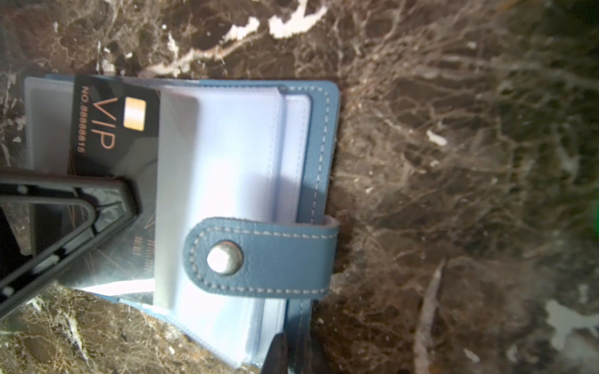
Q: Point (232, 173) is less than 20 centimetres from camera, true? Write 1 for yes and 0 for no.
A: 1
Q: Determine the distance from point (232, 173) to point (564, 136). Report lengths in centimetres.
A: roughly 9.6 centimetres
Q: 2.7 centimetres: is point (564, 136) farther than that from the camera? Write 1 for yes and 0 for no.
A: 1
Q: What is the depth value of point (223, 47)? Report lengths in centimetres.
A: roughly 10.2 centimetres
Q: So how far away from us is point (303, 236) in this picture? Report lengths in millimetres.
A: roughly 72 millimetres
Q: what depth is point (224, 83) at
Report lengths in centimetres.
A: roughly 9.9 centimetres
